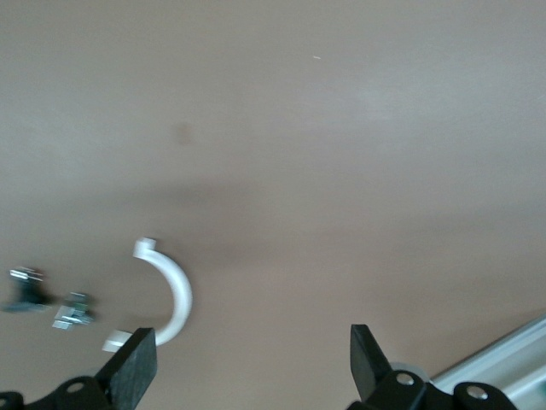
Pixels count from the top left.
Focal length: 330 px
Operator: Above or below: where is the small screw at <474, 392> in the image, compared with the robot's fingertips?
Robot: In the image, the small screw at <474, 392> is below the robot's fingertips.
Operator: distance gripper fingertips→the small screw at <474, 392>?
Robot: 9.8 centimeters, roughly.
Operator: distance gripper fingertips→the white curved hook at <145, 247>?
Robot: 38.4 centimeters, roughly.
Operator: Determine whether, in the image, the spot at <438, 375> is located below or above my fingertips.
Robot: In the image, the spot at <438, 375> is below the fingertips.
